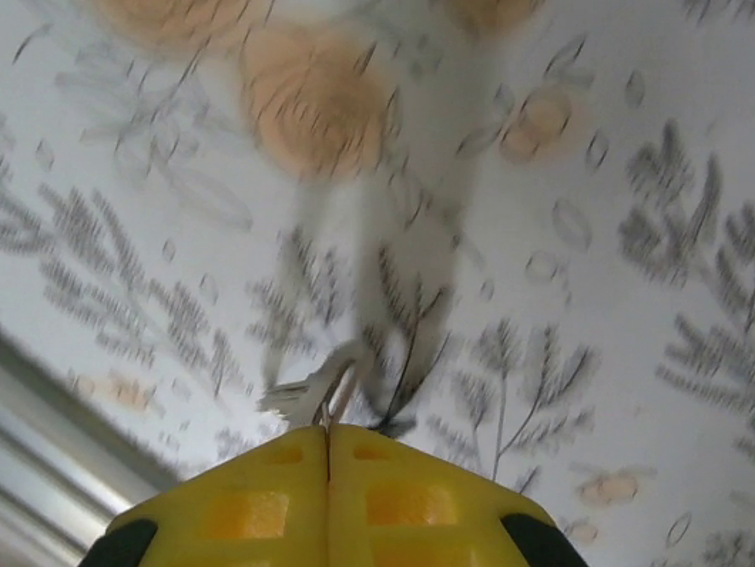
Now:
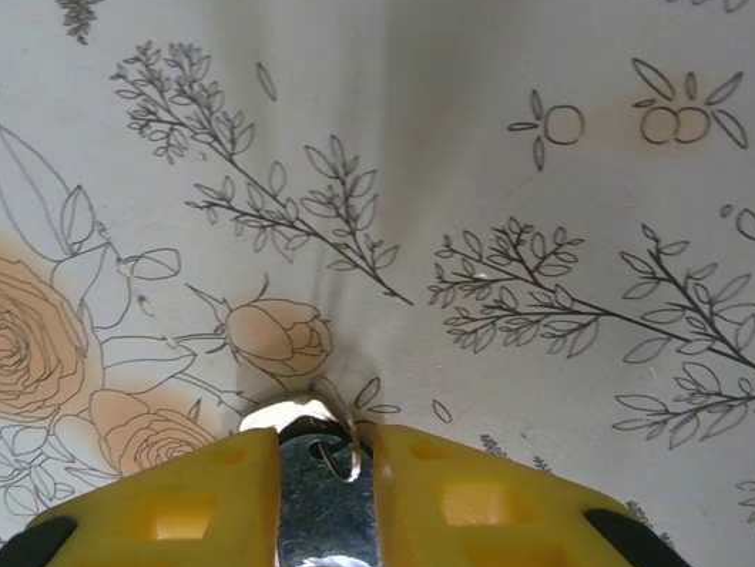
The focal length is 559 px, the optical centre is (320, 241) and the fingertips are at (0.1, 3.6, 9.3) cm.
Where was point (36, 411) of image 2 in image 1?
[180, 40]
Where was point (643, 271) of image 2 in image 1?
out of view
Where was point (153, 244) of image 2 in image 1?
out of view
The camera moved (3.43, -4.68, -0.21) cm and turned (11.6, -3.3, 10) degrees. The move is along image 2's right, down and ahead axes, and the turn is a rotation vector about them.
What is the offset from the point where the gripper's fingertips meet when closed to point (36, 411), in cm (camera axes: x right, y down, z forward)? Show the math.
Same point in image 1: (180, 40)
Lens distortion: small
Without the rotation = (180, 40) rotated by (-11.6, 3.3, -10) degrees = (198, 185)
Parallax in y = 185 - 411 = -226 px
Pixels from centre = 185 - 241 = -56 px
Depth = (focal length × move down - pixels from centre × move ahead) / parallax = (559 × (-4.68) - (-56) × (-0.21)) / (-226) = (-2616.12 - 11.76) / (-226) = -2627.88 / (-226) = 11.6 cm
Right of the camera = (x - centre x) × depth / focal length = (36 - 320) × 11.6 / 559 = -5.9 cm
Down from the camera = (y - centre y) × depth / focal length = (411 - 241) × 11.6 / 559 = 3.5 cm
Offset = (right, down, depth) - fingertips = (-5.9, 3.5, 11.6) - (0.1, 3.6, 9.3) = (-6.0, -0.1, 2.3) cm
Between the fingers? no
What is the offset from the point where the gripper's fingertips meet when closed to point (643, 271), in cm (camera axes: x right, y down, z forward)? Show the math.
Same point in image 1: out of view, so can't triangulate
Estimated depth ≈ 8.4 cm
Right of the camera = (x - centre x) × depth / focal length = (643 - 320) × 8.4 / 559 = 4.9 cm
Down from the camera = (y - centre y) × depth / focal length = (271 - 241) × 8.4 / 559 = 0.5 cm
Offset = (right, down, depth) - fingertips = (4.9, 0.5, 8.4) - (0.1, 3.6, 9.3) = (4.8, -3.1, -0.9) cm
Between the fingers? no
